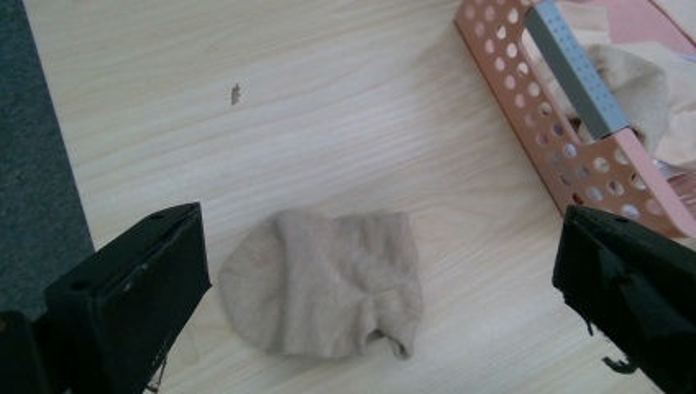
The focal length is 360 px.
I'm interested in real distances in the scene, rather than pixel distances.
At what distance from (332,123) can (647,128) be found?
0.192 meters

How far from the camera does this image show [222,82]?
0.247 meters

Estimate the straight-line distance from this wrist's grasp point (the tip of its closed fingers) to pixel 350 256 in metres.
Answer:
0.119

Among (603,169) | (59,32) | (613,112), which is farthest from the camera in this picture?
(59,32)

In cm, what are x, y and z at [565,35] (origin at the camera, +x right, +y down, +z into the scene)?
(11.3, -8.5, 18.4)

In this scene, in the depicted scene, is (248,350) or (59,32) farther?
(59,32)

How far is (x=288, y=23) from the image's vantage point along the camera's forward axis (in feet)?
0.865

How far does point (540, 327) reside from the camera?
0.766 ft

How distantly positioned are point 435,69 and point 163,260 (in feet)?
0.815

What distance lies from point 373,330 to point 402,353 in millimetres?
25

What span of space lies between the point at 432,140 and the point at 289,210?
0.370 feet

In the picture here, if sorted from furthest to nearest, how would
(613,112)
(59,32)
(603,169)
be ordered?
(59,32) → (603,169) → (613,112)

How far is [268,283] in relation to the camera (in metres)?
0.221

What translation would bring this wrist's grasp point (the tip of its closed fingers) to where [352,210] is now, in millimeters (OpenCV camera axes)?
(-7, 2, 124)

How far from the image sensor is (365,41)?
0.877 ft

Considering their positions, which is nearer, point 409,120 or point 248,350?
point 248,350

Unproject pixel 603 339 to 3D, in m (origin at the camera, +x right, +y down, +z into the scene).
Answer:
(0.170, 0.095, 0.236)

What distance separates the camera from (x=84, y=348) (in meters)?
0.056

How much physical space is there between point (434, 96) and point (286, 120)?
110 mm

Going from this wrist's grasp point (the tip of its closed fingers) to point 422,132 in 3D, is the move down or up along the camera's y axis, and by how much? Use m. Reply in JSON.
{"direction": "up", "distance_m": 0.054}

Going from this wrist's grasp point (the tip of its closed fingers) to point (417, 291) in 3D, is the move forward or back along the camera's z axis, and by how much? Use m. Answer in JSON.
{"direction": "forward", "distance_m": 0.094}

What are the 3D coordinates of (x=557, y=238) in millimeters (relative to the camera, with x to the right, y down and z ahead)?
(147, 29, 249)

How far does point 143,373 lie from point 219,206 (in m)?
0.170

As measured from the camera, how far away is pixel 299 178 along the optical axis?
9.39 inches

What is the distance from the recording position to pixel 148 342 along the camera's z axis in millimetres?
67

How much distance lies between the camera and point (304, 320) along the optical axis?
215mm

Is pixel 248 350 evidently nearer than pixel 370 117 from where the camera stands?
Yes
